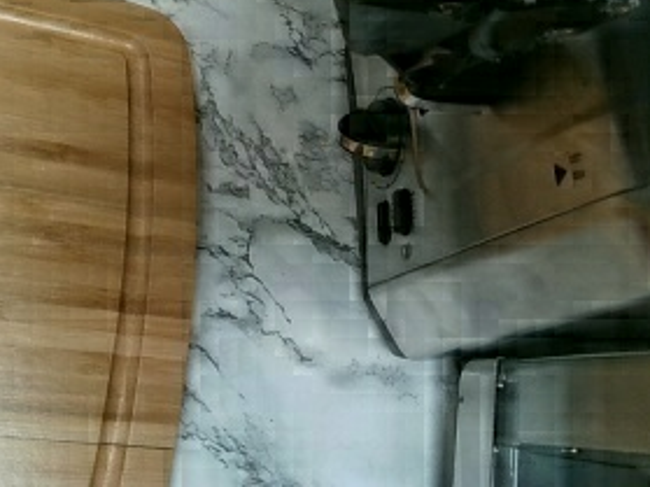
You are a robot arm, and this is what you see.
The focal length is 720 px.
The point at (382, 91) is 0.052 metres above the counter.
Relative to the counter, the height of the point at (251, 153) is 0.000 metres.
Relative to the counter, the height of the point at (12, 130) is 0.019 metres.
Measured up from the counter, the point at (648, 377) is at 0.117 metres.
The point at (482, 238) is 0.105 metres above the counter.
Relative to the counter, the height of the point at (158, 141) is 0.019 metres.
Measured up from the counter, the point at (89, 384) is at 0.018 metres.
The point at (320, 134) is 0.000 metres above the counter.
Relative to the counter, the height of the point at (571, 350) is 0.089 metres.
